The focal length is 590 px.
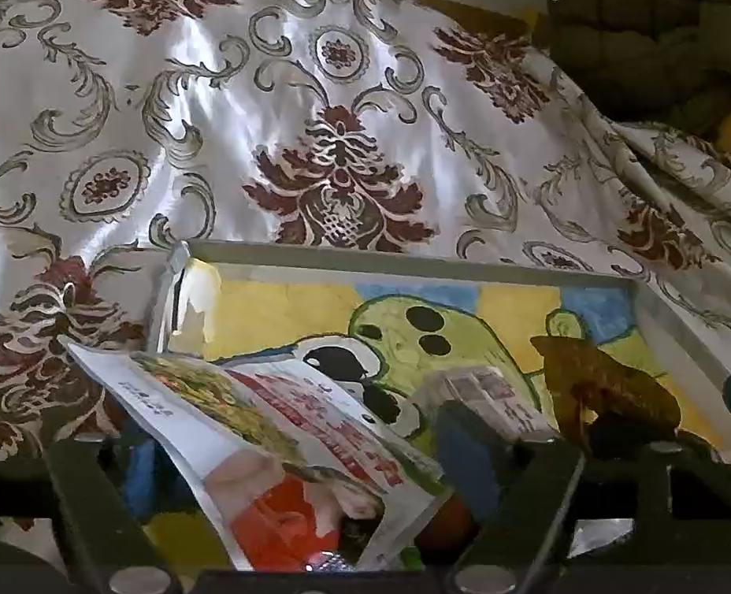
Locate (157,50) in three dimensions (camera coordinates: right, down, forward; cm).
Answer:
(-17.5, -21.1, 45.0)

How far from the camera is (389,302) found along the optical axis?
0.382m

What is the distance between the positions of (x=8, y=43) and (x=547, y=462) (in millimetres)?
532

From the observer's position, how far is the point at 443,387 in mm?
276

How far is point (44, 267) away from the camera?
1.001 ft

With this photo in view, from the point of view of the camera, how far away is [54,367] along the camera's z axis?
0.258 meters

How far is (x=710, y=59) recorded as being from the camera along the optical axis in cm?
60.8

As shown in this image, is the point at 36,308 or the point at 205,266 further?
the point at 205,266

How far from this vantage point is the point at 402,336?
362mm

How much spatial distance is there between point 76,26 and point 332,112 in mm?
253

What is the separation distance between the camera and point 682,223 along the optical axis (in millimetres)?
550

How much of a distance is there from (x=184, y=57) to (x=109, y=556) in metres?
0.477

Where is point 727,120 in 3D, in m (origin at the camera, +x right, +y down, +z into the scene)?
(0.486, -0.225, 0.651)

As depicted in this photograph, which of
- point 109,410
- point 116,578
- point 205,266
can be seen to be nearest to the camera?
point 116,578

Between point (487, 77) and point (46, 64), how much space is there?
1.469 feet

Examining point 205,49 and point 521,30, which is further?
point 521,30

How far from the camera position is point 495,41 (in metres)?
0.867

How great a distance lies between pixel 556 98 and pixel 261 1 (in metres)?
0.387

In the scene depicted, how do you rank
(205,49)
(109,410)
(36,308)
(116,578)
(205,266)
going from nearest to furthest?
(116,578) < (109,410) < (36,308) < (205,266) < (205,49)

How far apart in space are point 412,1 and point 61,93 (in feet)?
1.523

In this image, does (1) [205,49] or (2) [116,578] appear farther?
(1) [205,49]

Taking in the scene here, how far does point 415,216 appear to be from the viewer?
1.636 feet

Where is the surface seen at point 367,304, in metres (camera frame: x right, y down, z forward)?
(0.001, 0.005, 0.376)
